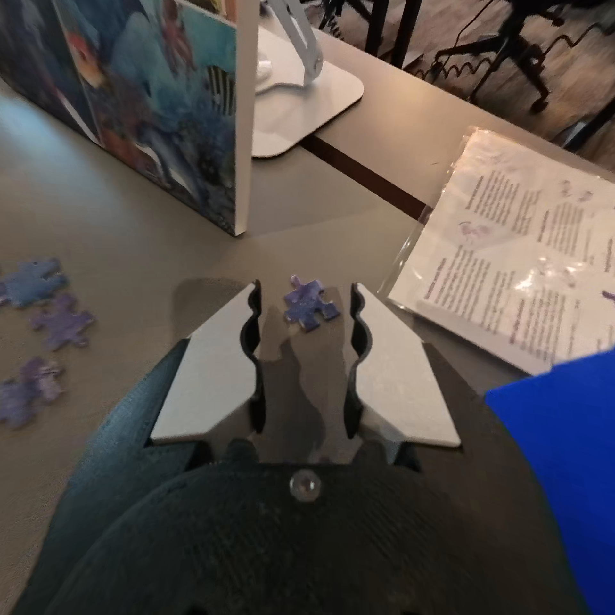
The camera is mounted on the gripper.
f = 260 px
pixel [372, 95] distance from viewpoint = 27.6 cm
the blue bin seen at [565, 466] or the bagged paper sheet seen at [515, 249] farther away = the bagged paper sheet
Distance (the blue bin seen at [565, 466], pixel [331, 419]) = 9.6 cm
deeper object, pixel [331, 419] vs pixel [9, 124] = pixel [9, 124]
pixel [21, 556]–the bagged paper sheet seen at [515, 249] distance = 34.4 cm
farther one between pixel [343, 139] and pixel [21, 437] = pixel [343, 139]
